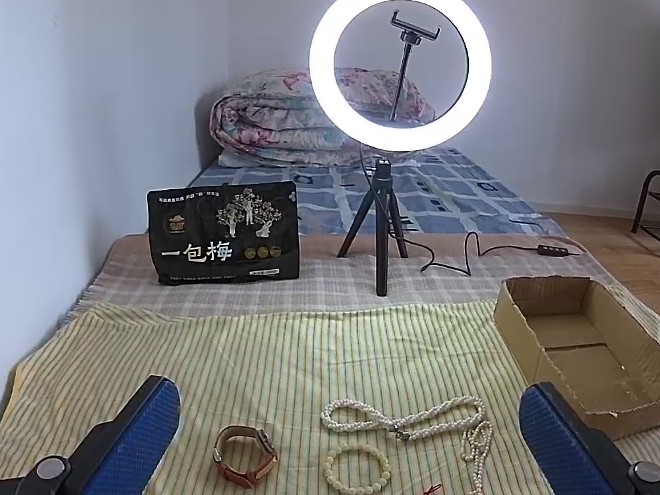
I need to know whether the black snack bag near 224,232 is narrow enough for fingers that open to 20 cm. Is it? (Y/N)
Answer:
Y
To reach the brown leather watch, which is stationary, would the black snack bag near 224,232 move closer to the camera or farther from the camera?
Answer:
closer
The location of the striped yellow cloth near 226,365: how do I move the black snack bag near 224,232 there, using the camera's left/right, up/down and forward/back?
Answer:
right: 4.6 cm, down: 16.7 cm, back: 15.0 cm
